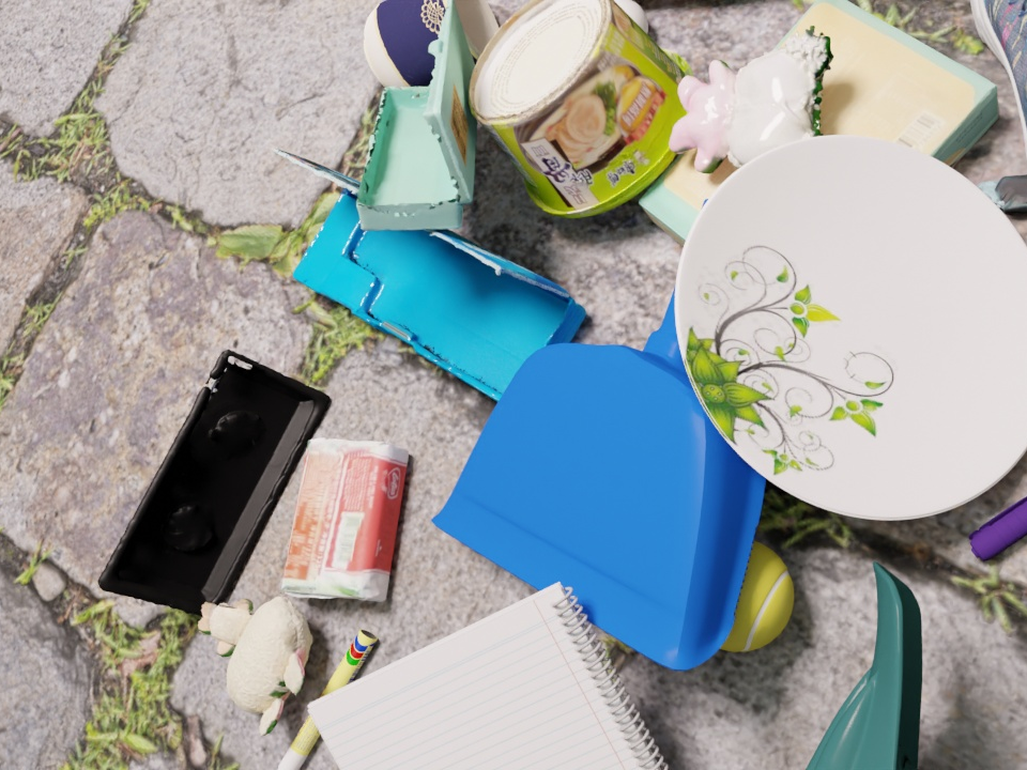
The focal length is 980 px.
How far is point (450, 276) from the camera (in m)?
0.654
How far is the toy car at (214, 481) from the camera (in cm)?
74.8
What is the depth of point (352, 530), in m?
0.690
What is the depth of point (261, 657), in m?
0.665
